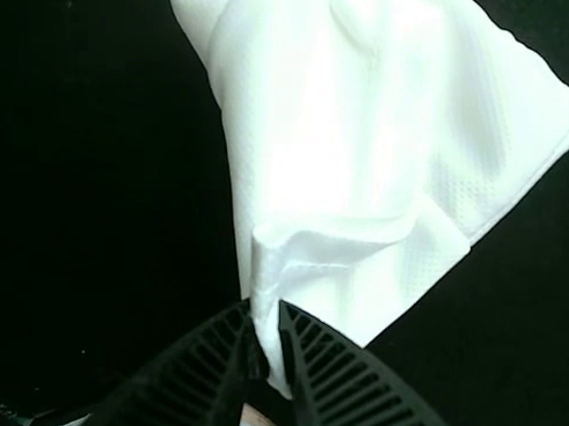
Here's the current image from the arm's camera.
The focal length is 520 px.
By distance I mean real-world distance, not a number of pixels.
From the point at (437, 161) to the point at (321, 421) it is 0.106m.
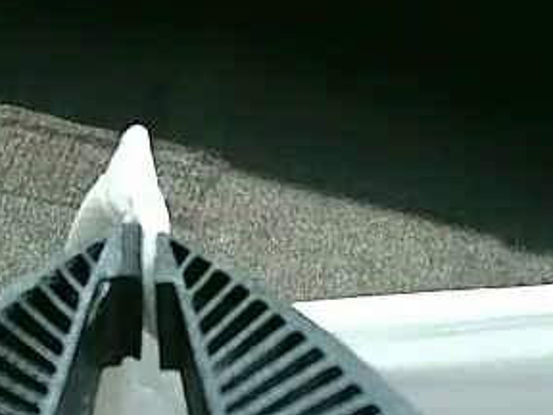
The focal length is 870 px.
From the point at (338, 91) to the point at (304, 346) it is 0.307m.
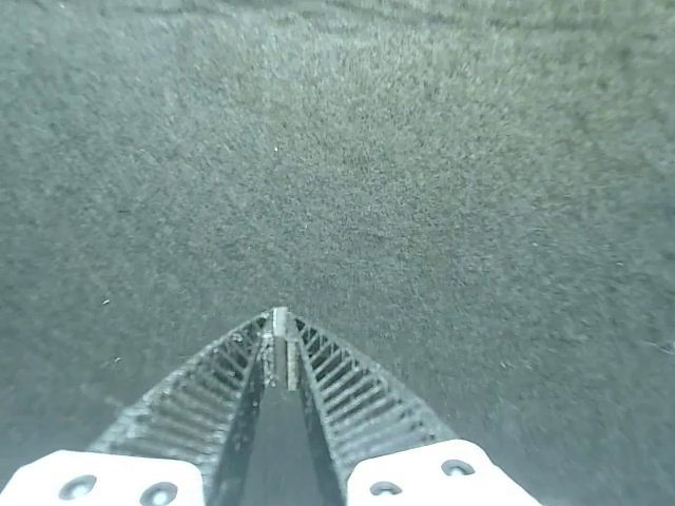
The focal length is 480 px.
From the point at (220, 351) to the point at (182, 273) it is 0.086m.
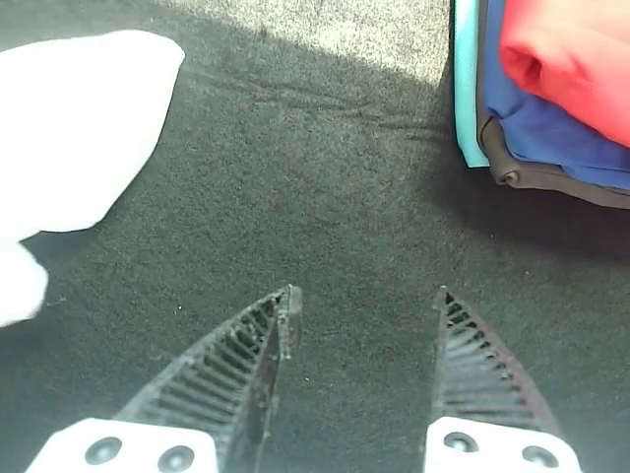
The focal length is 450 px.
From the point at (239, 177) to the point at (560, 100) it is 0.156m.
